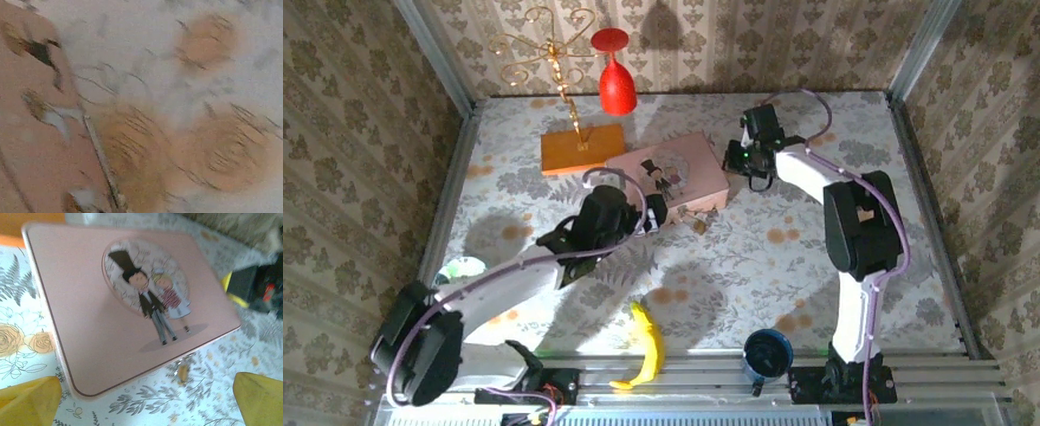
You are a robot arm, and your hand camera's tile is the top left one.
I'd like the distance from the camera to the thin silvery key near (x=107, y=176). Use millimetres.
That's 158 millimetres.
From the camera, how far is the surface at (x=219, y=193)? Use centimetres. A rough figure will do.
The surface at (x=219, y=193) sits about 15 centimetres away.
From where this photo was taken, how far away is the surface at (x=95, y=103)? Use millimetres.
Somewhere near 167 millimetres.
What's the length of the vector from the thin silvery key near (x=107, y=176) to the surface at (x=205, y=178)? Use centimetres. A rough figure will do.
The distance is about 4 centimetres.
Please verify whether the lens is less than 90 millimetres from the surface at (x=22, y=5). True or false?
False
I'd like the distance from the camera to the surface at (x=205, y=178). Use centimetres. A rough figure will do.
I'd estimate 15 centimetres.
